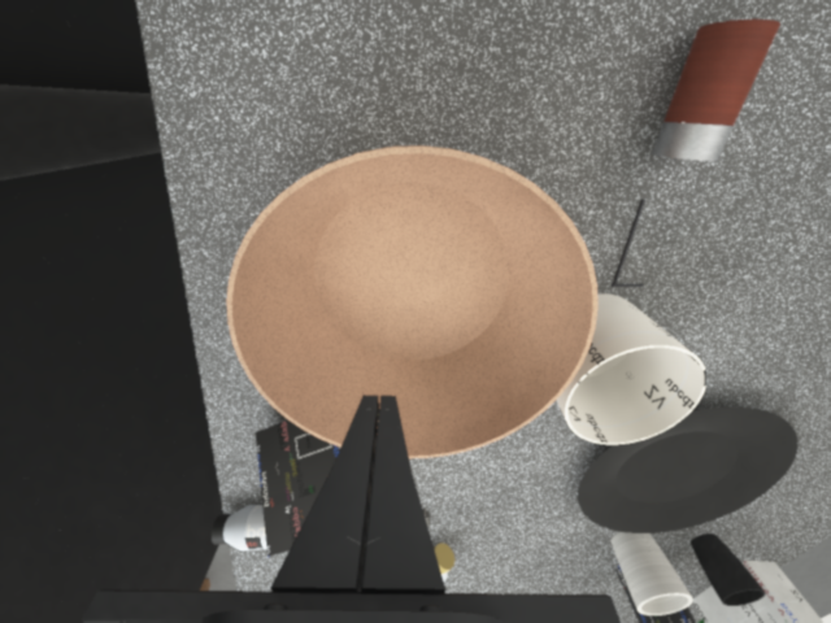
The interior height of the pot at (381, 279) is 0.08m.
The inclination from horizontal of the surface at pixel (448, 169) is 67 deg.
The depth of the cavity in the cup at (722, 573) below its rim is 0.06m.
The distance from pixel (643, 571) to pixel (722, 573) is 0.11m.
